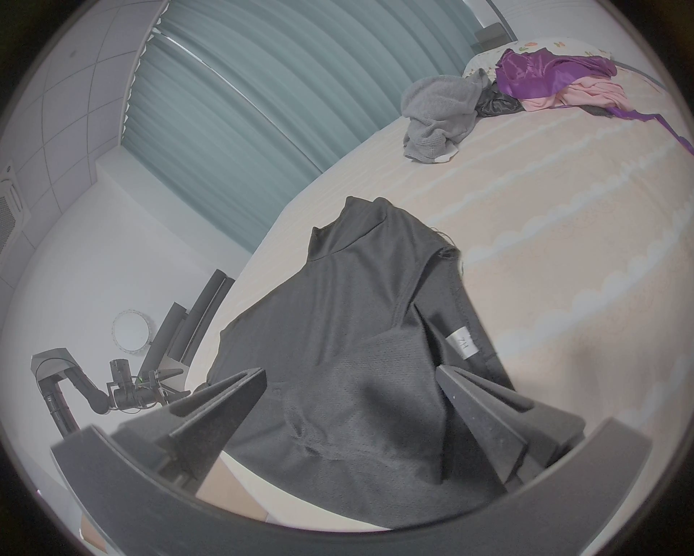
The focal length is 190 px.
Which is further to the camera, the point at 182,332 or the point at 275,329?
the point at 182,332

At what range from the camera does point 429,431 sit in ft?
0.254

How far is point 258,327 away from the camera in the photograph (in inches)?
13.64

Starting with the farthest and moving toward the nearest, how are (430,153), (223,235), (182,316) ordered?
(223,235)
(182,316)
(430,153)

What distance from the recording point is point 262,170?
1546 mm

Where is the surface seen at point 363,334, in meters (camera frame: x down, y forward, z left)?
(0.052, 0.167, -0.015)

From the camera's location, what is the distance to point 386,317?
0.156 metres

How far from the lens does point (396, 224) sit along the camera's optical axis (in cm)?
22.2

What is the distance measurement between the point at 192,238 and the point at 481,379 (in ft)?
9.078

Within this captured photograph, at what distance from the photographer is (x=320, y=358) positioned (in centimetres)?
18.5

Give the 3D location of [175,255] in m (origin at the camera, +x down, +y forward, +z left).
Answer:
(-0.267, 1.753, 2.057)

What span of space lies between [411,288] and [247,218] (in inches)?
94.43

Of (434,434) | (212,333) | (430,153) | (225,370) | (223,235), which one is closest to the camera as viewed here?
(434,434)

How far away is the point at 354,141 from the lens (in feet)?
4.146

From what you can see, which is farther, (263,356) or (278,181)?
(278,181)

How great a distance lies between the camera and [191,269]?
188.6 centimetres

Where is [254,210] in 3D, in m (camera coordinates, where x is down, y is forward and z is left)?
(-0.765, 1.952, 1.061)

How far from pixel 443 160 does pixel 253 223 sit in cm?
231.5

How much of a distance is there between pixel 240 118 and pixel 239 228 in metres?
1.362

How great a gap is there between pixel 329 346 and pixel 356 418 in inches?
3.35

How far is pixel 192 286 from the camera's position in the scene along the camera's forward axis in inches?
73.80

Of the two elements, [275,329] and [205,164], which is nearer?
[275,329]

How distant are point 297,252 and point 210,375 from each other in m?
0.411
